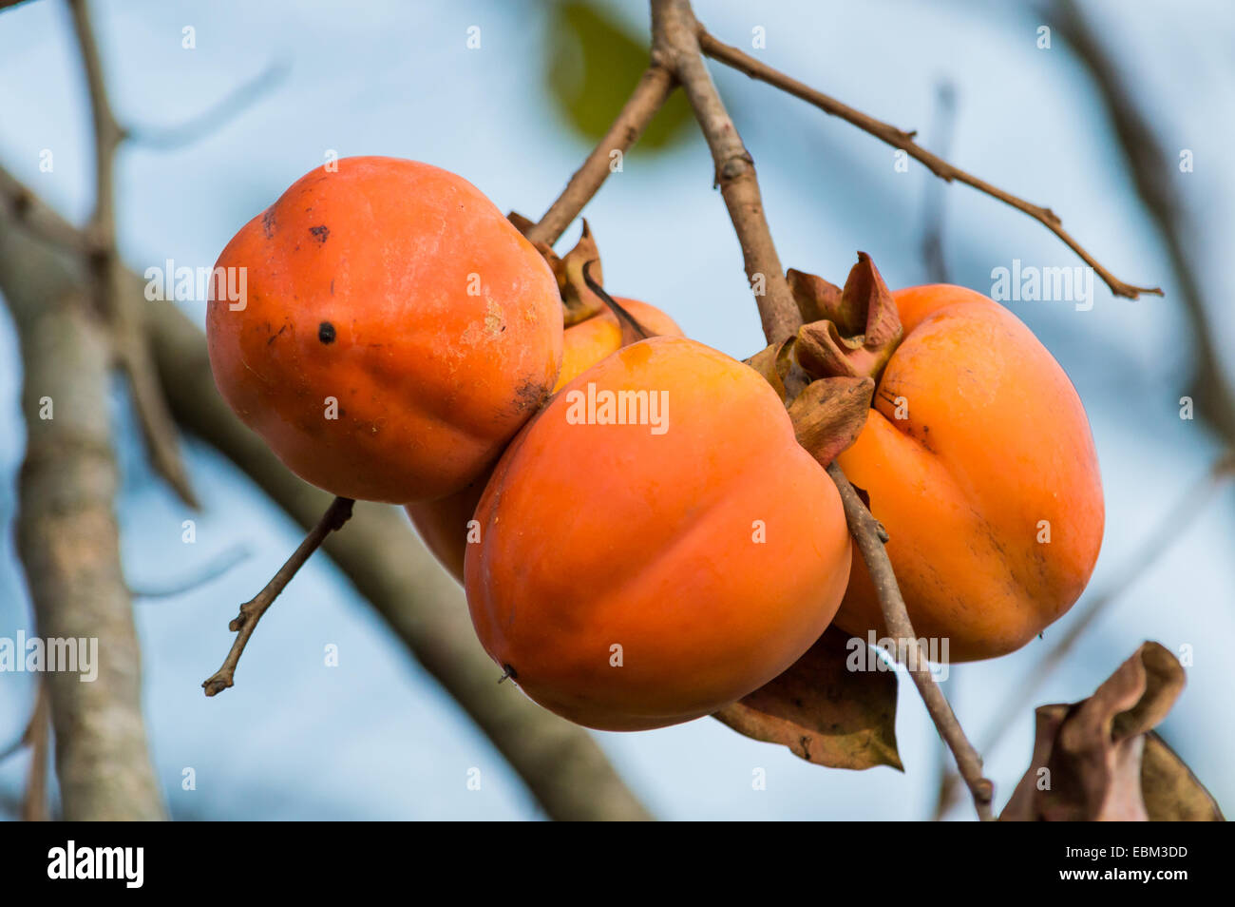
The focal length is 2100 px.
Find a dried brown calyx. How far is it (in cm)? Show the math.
Position in the image: (832, 356)
Opposite edges: (807, 450), (860, 252)
Apparent size = √((860 - 807)² + (450 - 252)²) = 205 px
Real size ≈ 3.9 cm
Depth = focal length × real size / apparent size = 2100 × 3.9 / 205 = 40.0 cm
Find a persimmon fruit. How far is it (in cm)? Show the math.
Position in the image: (961, 464)
Opposite edges: (864, 256), (1024, 642)
Apparent size = √((1024 - 864)² + (642 - 256)²) = 418 px
Real size ≈ 8.0 cm
Depth = focal length × real size / apparent size = 2100 × 8.0 / 418 = 40.2 cm
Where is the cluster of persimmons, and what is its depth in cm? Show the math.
Position in the image: (640, 503)
Opposite edges: (208, 324), (1091, 565)
Apparent size = √((1091 - 208)² + (565 - 324)²) = 915 px
Real size ≈ 16.4 cm
Depth = focal length × real size / apparent size = 2100 × 16.4 / 915 = 37.6 cm
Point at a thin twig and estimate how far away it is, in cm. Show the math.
Position in the image: (910, 147)
Opposite edges: (699, 32), (1159, 292)
Apparent size = √((1159 - 699)² + (292 - 32)²) = 528 px
Real size ≈ 11.5 cm
Depth = focal length × real size / apparent size = 2100 × 11.5 / 528 = 45.7 cm
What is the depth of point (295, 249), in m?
0.375
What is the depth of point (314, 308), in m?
0.368
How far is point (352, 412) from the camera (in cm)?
37.1
